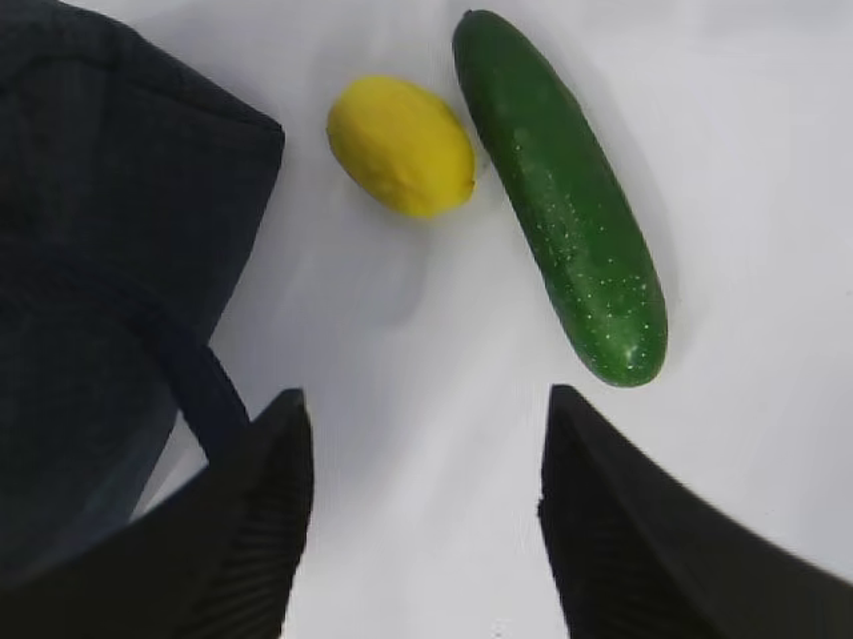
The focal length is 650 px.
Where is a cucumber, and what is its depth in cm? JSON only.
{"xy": [579, 225], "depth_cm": 28.4}
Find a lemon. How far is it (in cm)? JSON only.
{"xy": [397, 140], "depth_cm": 28.4}
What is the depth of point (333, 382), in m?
0.33
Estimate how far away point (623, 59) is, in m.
0.32
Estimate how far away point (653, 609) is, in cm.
6.8
